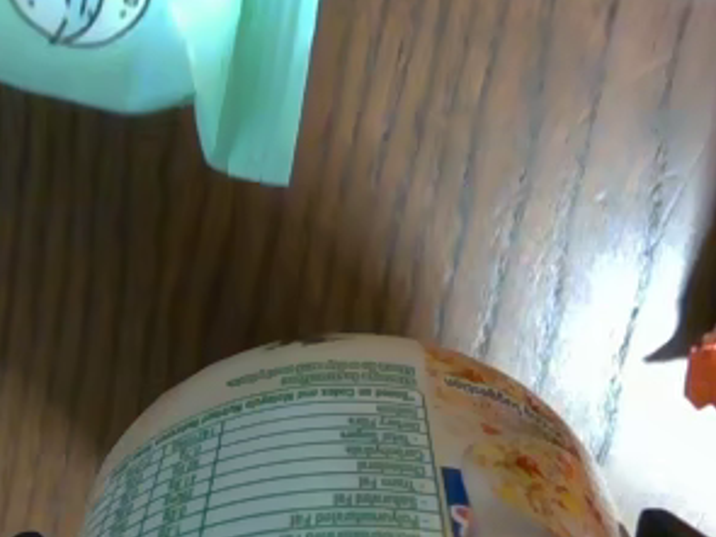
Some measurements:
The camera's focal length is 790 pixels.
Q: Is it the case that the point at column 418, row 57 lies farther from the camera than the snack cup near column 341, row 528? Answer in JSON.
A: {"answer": true}
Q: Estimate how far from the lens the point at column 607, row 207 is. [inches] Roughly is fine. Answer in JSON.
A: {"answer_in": 5}
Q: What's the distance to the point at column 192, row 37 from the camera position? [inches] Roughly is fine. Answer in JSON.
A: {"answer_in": 3}
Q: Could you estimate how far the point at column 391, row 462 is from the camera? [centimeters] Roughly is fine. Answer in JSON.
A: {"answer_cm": 7}
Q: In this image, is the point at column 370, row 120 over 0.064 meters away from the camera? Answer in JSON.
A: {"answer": true}
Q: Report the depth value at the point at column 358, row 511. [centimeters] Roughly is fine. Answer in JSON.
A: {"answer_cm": 7}
